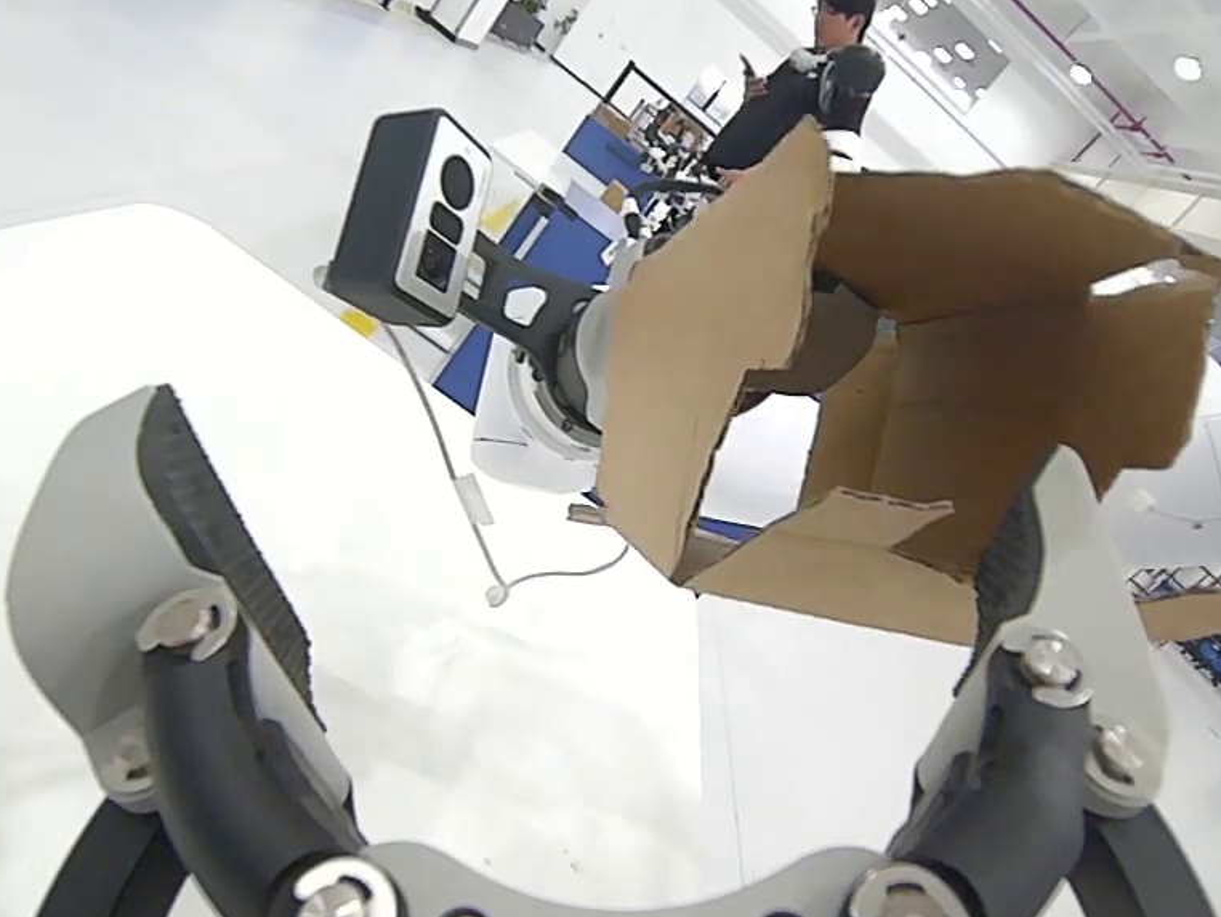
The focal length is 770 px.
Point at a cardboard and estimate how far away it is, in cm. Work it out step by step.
Position in the image: (1000, 363)
Edge pixels: (860, 622), (951, 177)
Size in the image = sqrt((951 - 860)**2 + (622 - 177)**2) = 454 px
True size ~ 9.0 cm
Distance from the camera = focal length * true size / size in the image = 770 * 9.0 / 454 = 15.3 cm
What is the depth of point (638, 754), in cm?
50.8
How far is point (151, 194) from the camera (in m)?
2.04
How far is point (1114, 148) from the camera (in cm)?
644.5
